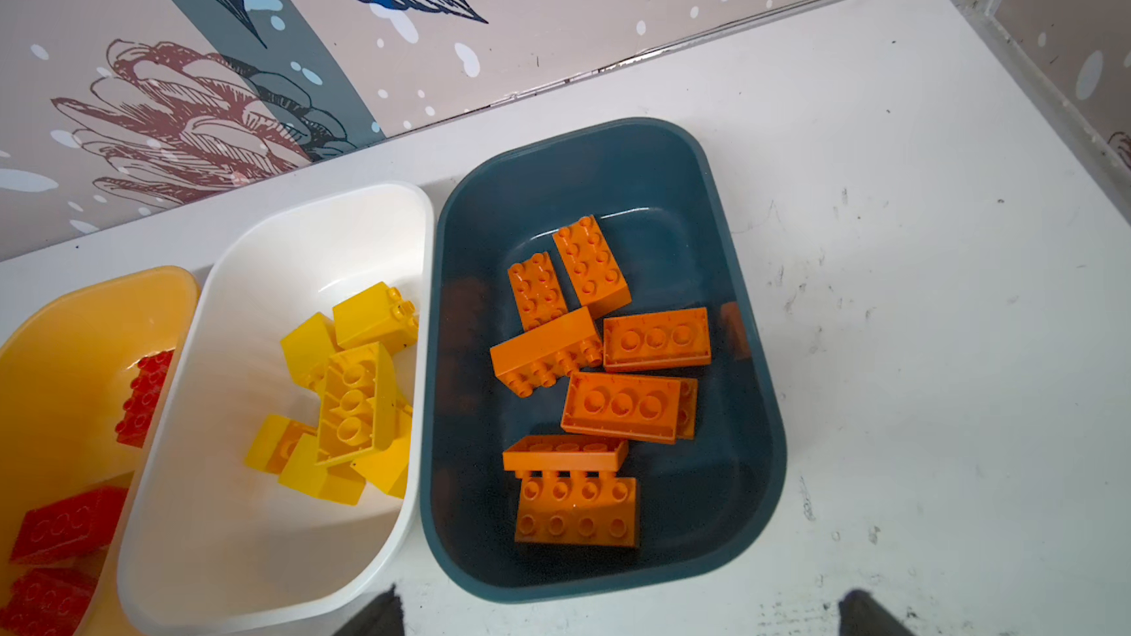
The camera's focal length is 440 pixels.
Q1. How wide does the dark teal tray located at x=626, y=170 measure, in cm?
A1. roughly 16.3 centimeters

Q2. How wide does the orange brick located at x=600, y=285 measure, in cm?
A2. roughly 3.0 centimeters

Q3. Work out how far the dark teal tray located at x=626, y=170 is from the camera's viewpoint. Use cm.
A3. roughly 29.4 centimeters

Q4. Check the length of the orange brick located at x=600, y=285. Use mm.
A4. roughly 66 millimeters

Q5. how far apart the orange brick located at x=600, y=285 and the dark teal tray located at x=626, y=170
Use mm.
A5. roughly 76 millimeters

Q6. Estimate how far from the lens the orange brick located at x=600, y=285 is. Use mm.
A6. roughly 282 millimeters

